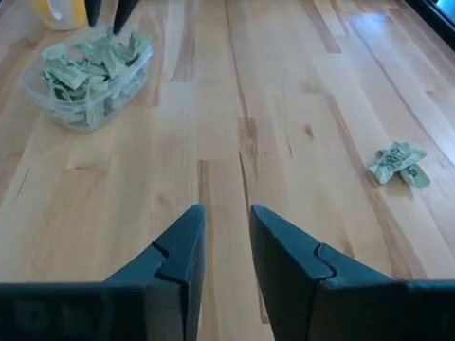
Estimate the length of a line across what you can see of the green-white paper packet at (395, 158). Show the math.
Real size ≈ 2.5 cm
Endpoints: (388, 148), (402, 168)
Apparent size = √((402 - 388)² + (168 - 148)²) = 24 px
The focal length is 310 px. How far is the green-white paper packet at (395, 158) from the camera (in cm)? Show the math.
Distance from the camera = focal length · real size / apparent size = 310 · 2.5 / 24 = 32.3 cm
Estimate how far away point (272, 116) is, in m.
0.362
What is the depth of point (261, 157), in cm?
32.2
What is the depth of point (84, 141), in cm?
32.5
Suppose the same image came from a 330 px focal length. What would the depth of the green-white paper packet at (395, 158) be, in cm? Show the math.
Distance from the camera = focal length · real size / apparent size = 330 · 2.5 / 24 = 34.4 cm
